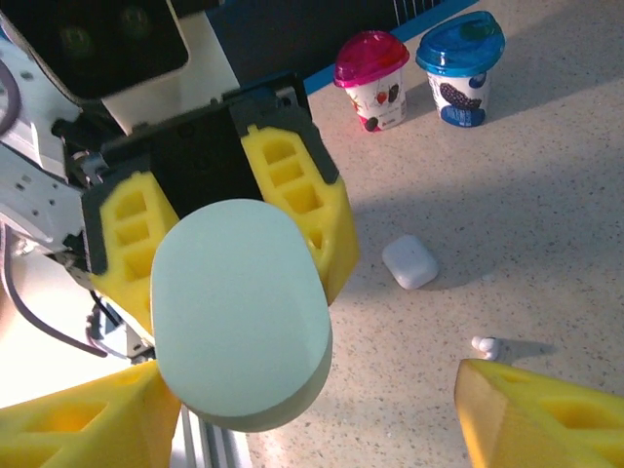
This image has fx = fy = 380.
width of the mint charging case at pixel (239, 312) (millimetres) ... 40
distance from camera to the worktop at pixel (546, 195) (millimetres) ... 404
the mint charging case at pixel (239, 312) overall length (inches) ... 2
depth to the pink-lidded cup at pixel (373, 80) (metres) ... 0.48
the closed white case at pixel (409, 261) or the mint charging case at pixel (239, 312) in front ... mint charging case
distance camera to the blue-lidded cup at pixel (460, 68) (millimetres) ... 425
